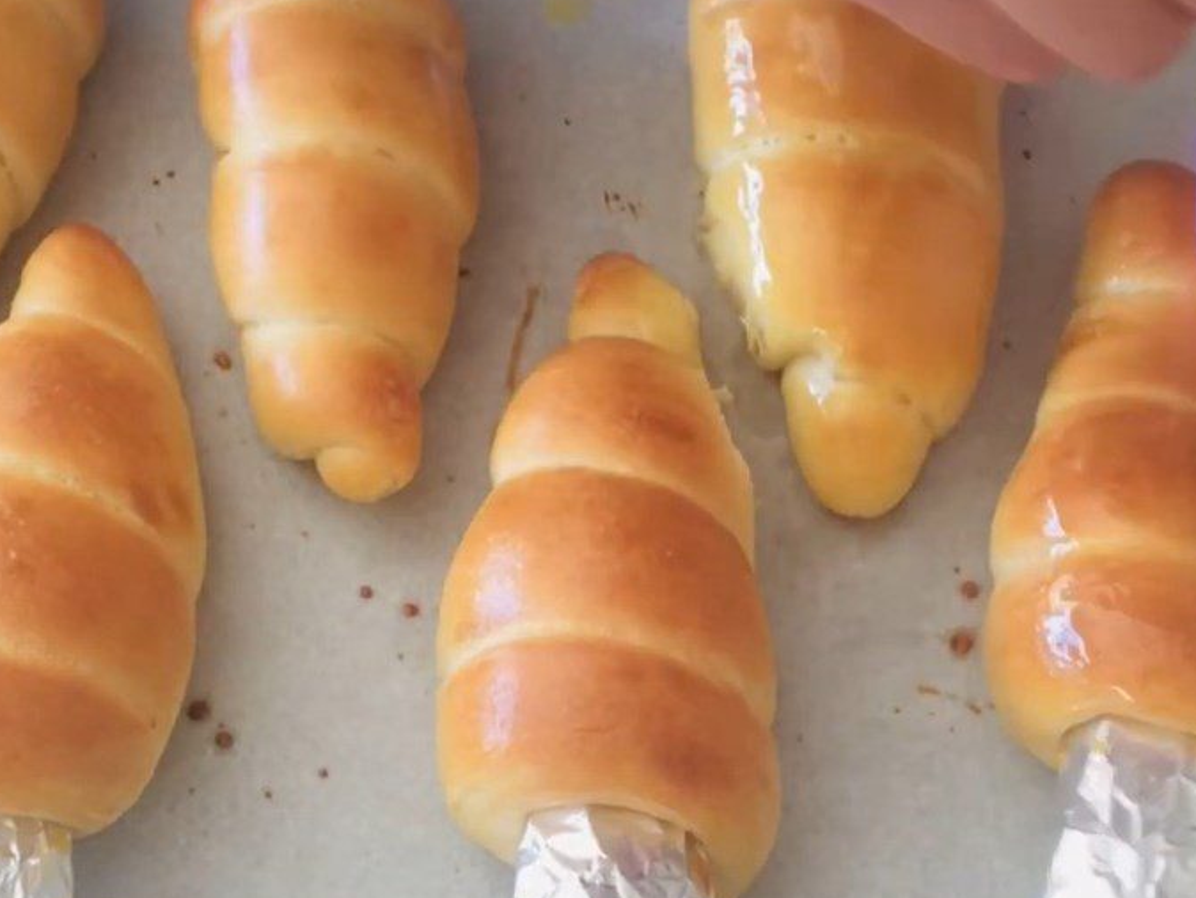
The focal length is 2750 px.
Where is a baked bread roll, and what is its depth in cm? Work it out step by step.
Location: (614, 597)
Opposite edges: (614, 256), (614, 804)
Size in the image = 804 - 256 = 548 px
Actual size ≈ 10.9 cm
Distance = focal length * actual size / size in the image = 2750 * 10.9 / 548 = 54.7 cm
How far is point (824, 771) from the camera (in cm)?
56.2
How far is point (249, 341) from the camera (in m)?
0.594
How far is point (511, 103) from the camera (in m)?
0.644
